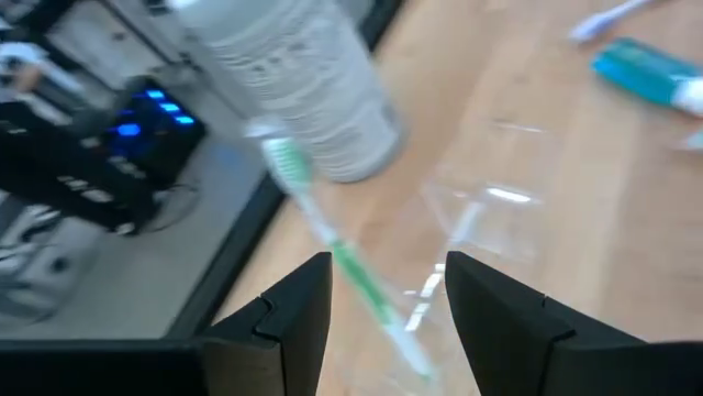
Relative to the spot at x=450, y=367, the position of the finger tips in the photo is higher.
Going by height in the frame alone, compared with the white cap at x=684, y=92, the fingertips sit lower.
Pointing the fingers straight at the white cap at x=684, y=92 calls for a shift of 0.22 metres to the right and 0.04 metres up.
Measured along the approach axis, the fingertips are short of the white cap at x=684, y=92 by 0.16 metres.
